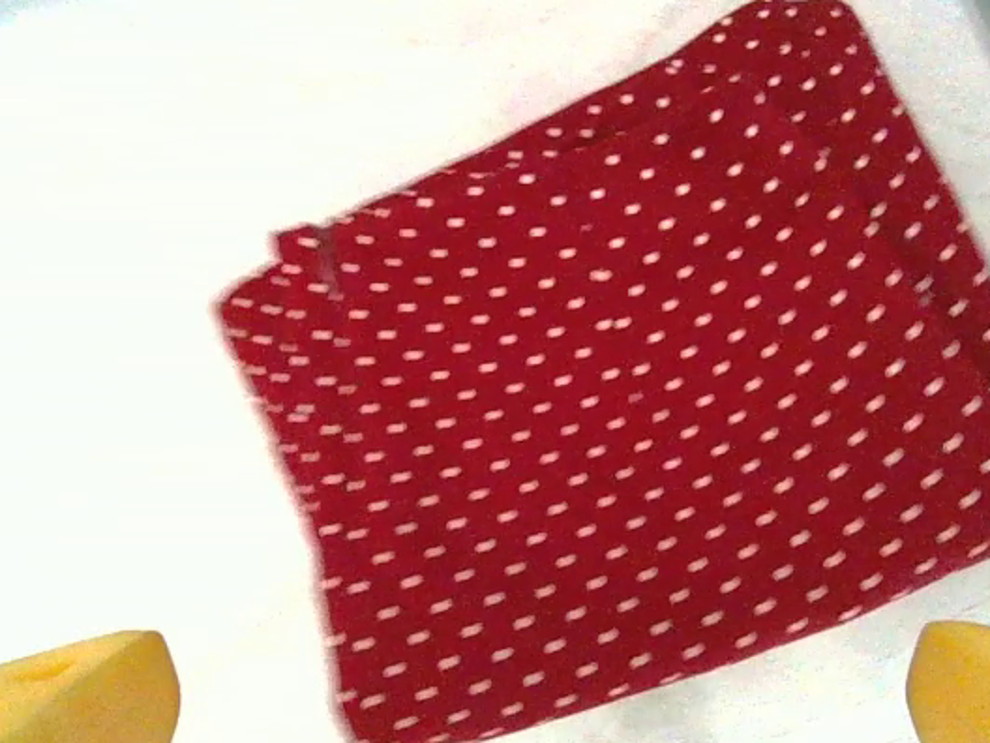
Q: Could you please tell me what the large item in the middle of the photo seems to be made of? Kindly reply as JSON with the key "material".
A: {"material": "fabric"}
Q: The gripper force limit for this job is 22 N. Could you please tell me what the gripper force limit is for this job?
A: 22 N
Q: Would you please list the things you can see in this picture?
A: Patterned cloth, two yellow gripper fingertips, pale surface
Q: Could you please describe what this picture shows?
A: A folded red cloth with small white marks lies on a pale surface between two yellow gripper fingertips.
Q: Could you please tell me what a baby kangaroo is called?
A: A joey
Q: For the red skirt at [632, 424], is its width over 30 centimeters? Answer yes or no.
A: No.
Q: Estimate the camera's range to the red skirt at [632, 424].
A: 25.1 centimeters.
